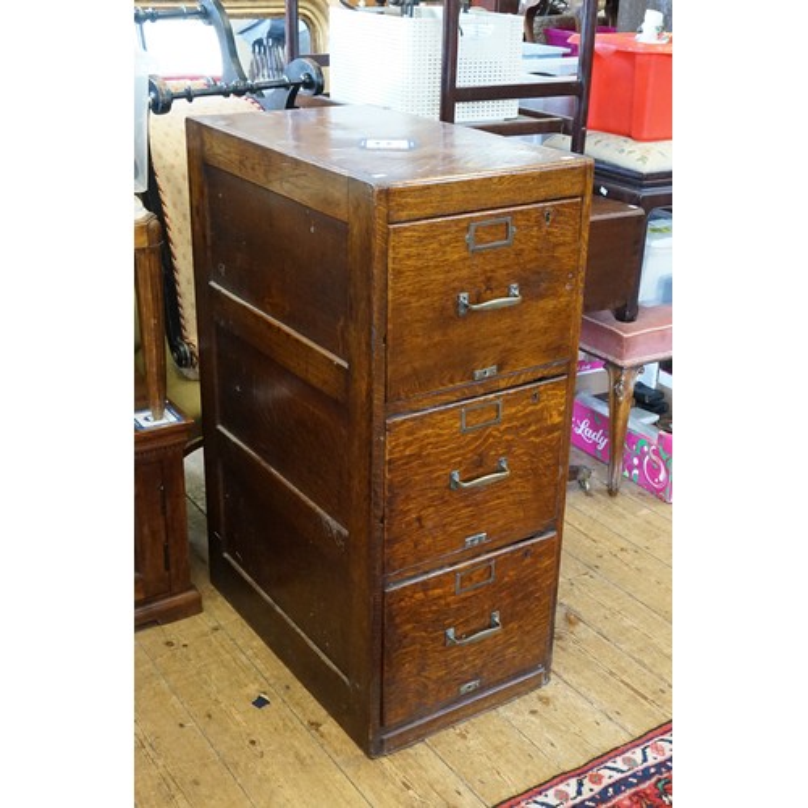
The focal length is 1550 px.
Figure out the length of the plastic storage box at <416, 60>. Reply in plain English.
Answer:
0.39m or so.
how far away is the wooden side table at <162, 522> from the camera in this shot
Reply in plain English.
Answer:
The wooden side table at <162, 522> sits about 3.04m away.
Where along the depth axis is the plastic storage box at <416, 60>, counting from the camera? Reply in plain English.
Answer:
3.15m from the camera.
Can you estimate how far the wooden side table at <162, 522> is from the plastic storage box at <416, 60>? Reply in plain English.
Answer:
I'd say 1.06m.
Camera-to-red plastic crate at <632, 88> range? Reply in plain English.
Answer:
Depth: 3.51m.
